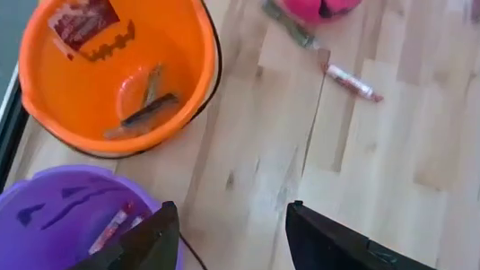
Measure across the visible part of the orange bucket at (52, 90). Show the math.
Real size: about 22.0 cm
Opposite edges: (21, 79), (219, 79)
Size in pixels = 219 - 21 = 198 px
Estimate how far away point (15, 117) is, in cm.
36.5
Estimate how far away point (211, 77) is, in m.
0.238
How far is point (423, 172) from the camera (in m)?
0.352
